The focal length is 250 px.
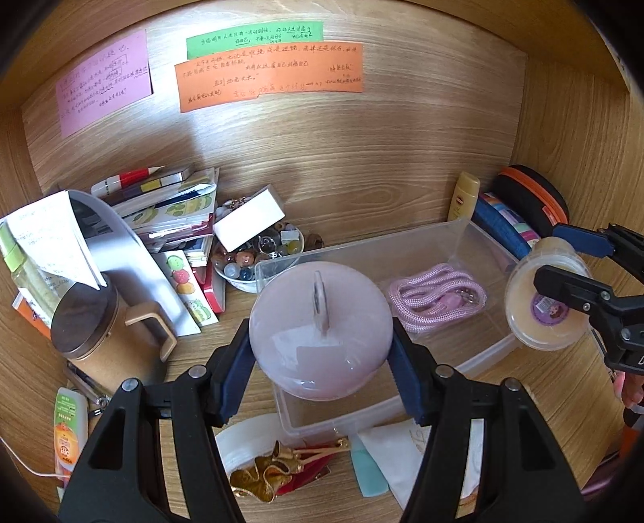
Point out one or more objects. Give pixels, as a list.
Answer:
- clear bin (479, 246)

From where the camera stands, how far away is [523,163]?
12.26 inches

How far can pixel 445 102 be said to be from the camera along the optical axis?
0.26 metres

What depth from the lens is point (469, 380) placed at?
6.6cm

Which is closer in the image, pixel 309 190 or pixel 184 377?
pixel 184 377

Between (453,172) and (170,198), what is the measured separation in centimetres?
39.4

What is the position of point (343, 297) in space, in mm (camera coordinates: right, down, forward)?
(8, 14, 94)

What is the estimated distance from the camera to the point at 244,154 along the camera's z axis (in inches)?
10.22

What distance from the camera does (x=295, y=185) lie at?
30.1 centimetres

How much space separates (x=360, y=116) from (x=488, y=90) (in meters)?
0.23

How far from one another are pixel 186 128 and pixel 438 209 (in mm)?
393

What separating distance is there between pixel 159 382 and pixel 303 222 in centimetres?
27.0

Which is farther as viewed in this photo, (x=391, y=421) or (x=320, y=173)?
(x=320, y=173)

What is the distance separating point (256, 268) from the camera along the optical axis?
0.22m

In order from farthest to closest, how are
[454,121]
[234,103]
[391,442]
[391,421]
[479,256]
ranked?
[454,121], [479,256], [234,103], [391,421], [391,442]

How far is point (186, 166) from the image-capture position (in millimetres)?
224

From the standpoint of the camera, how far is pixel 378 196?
34.2 cm

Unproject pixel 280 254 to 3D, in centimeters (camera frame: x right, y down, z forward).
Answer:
(-4.4, -0.6, 26.2)
